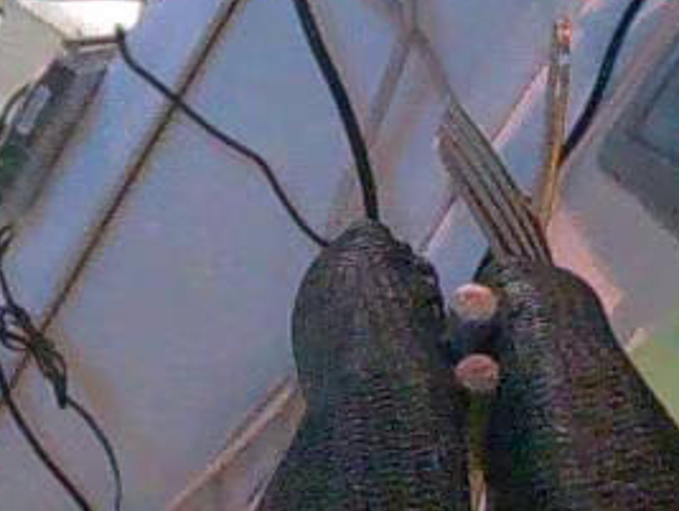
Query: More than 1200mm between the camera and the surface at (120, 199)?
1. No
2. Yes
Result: 1. No
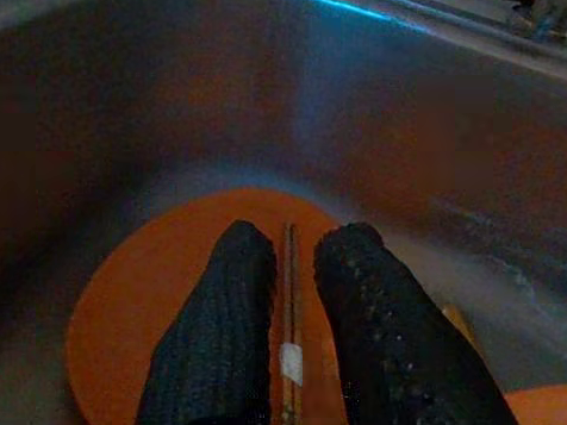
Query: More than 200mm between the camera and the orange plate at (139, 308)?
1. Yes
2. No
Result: 1. Yes
